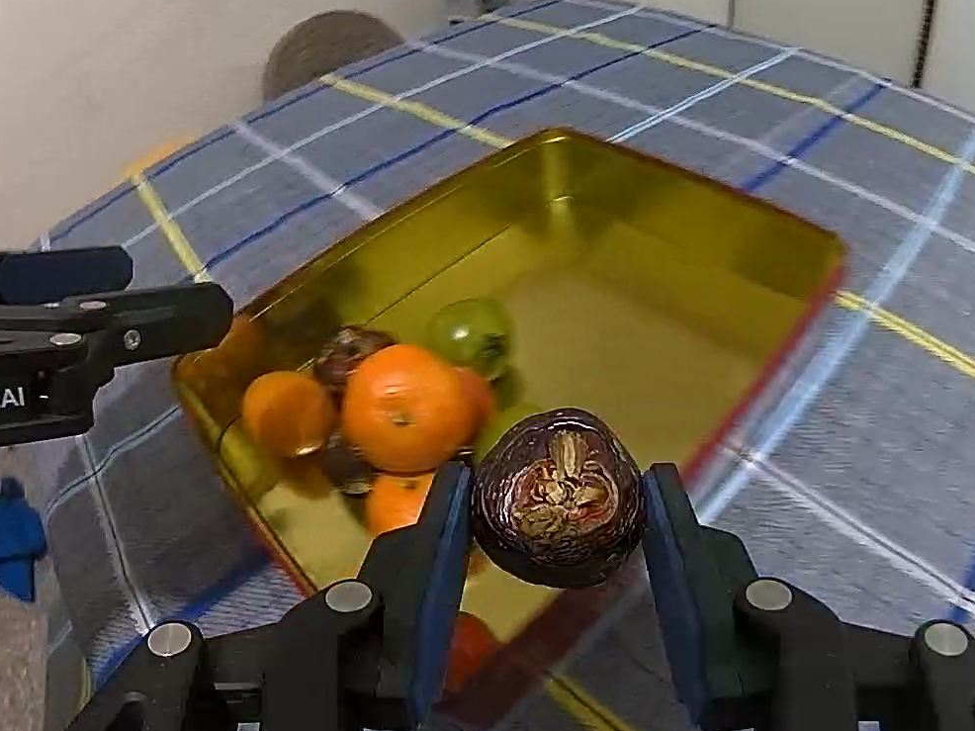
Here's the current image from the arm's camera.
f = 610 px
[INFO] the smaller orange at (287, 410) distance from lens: 21.8 centimetres
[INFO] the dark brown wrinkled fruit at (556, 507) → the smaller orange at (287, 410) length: 15.3 centimetres
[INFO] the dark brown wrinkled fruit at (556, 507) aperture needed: 3.3 centimetres
